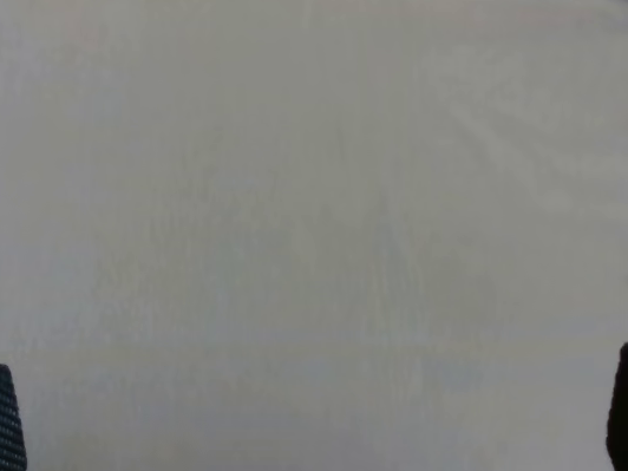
1. How far is the spot at pixel (69, 301) from where the picture was taken? Round it.
About 0.40 metres.
2. So how much further back is the spot at pixel (442, 280) than the spot at pixel (549, 470), then? Round it.
I'd say 0.06 metres.
3. Quick check: how far is the spot at pixel (379, 437) from the spot at pixel (485, 156)? Round it.
Looks like 0.20 metres.
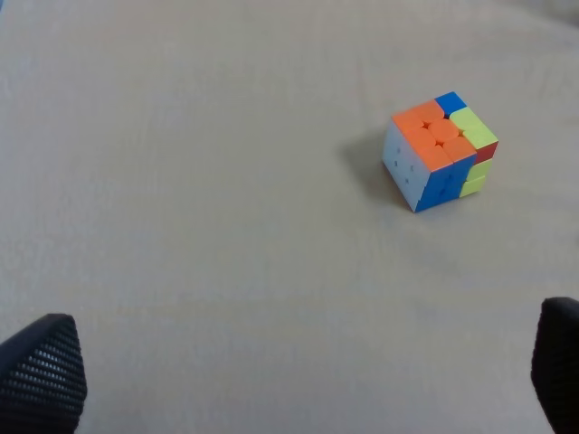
4. How far is the spot at pixel (384, 87) from where the picture was taken? Round it.
About 0.50 metres.
5. So how much further back is the spot at pixel (59, 38) than the spot at pixel (526, 325), then? Round it.
I'd say 0.18 metres.
6. Quick check: how far is the spot at pixel (460, 238) from the spot at pixel (79, 20)? Round it.
Looks like 0.44 metres.
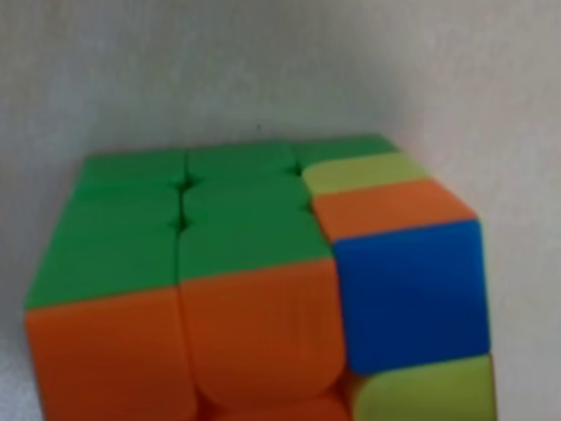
7. How far is the spot at pixel (6, 87) from where the picture was taken? Round it.
About 0.14 metres.
8. So how much further back is the spot at pixel (540, 394) than the spot at pixel (239, 2), then? Round it.
I'd say 0.03 metres.
9. Quick check: how far is the spot at pixel (388, 369) from the spot at pixel (540, 394)? Round it.
Looks like 0.08 metres.
